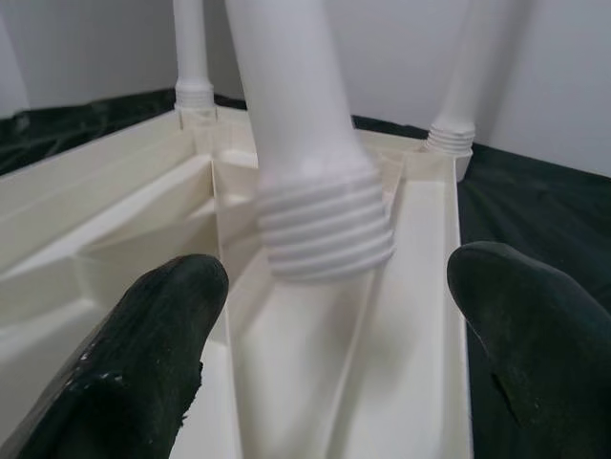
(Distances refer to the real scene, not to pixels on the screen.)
Pixel x=524, y=317 and pixel x=178, y=371: distance?

2.6 in.

Camera distance of pixel x=524, y=317?

2.8 in.

distance from camera to pixel x=500, y=199?

16.3 in.

Does pixel x=128, y=186 lie farther from the camera than pixel x=528, y=271? Yes or no?

Yes.

How far away from the viewer does pixel x=178, y=371 sit?

2.7 in.

How much distance separates the camera from pixel x=126, y=337?

2.4 in.

